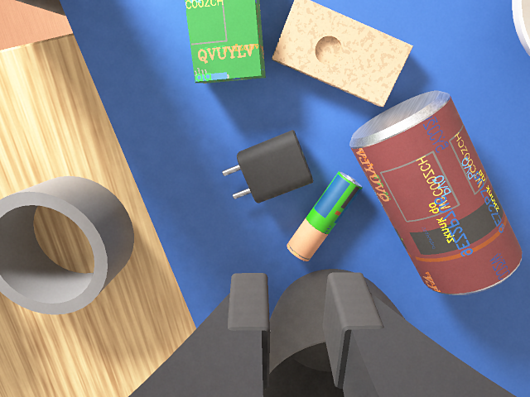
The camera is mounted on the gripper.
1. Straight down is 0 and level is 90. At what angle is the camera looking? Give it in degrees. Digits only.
17
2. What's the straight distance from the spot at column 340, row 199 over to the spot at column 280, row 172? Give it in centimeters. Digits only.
5
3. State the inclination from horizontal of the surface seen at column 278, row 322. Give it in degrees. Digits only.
86
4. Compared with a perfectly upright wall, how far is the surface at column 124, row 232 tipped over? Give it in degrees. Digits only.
0
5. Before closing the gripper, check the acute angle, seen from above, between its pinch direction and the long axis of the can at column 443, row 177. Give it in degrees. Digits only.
59
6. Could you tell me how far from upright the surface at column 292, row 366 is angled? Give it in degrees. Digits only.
12
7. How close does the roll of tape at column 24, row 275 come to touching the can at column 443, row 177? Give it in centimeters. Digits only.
18
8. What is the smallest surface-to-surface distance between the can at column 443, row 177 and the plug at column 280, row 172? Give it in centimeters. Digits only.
3
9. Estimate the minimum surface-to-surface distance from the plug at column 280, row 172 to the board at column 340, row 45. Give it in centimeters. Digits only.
4
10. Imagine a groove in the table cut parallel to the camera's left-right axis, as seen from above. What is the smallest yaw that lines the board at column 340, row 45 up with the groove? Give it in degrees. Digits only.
22
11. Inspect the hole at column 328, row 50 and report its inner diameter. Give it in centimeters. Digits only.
2
